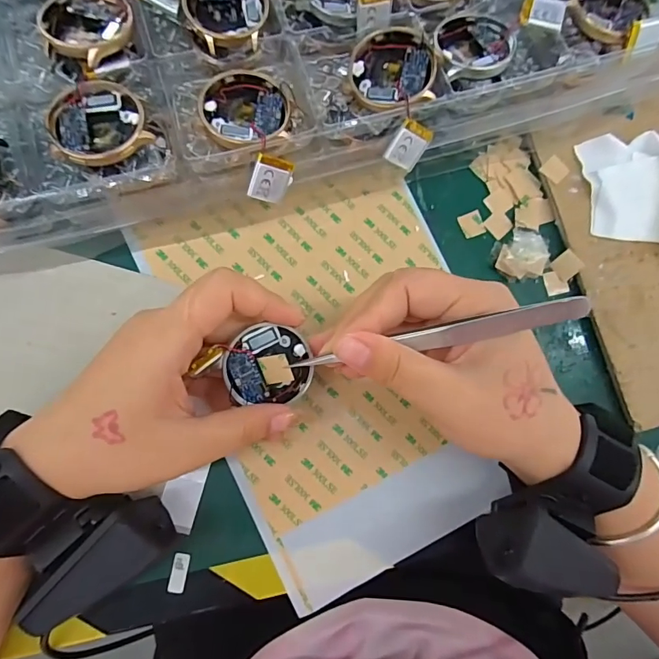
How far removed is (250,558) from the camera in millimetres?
241

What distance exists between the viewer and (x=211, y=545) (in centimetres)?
23.9

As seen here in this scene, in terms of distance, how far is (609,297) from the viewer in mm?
282

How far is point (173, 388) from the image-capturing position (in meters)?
0.191

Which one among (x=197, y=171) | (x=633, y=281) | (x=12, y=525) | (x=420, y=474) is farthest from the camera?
(x=633, y=281)

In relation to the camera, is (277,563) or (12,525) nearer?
(12,525)

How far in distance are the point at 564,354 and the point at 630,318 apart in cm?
4.6

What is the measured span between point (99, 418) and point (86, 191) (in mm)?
115

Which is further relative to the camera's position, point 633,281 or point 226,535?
point 633,281

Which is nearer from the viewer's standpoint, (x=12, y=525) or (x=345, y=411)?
(x=12, y=525)

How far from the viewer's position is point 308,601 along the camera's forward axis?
0.783ft

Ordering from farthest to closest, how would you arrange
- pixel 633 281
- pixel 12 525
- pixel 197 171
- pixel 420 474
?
pixel 633 281
pixel 420 474
pixel 197 171
pixel 12 525

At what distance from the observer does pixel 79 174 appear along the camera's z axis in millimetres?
222

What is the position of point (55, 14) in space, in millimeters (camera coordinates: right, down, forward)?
(-138, -158, 231)

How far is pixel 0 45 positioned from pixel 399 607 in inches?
16.74

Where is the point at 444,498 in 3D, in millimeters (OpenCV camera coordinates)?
(67, 99, 257)

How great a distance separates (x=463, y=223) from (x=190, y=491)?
23.0 centimetres

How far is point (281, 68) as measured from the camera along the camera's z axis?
0.810ft

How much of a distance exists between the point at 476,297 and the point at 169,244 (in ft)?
0.575

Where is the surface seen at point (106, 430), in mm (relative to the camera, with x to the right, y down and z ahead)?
(-90, 41, 179)

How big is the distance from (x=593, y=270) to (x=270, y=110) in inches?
8.56

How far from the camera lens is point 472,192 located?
0.293 meters

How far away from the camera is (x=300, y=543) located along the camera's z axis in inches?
9.60
